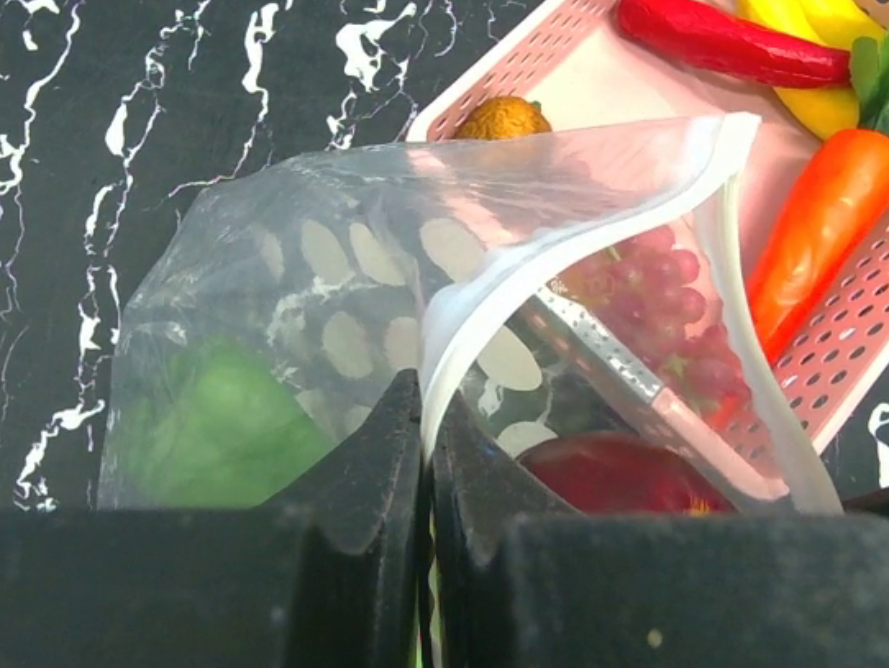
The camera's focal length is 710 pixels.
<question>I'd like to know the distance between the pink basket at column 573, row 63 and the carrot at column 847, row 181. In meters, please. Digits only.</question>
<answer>0.152</answer>
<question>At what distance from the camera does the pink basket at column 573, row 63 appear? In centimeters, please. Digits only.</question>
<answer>38.8</answer>
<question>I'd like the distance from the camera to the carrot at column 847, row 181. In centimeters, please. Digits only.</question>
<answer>34.9</answer>
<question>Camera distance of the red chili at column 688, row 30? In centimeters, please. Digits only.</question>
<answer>36.7</answer>
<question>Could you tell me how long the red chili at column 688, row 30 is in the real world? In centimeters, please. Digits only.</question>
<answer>12.3</answer>
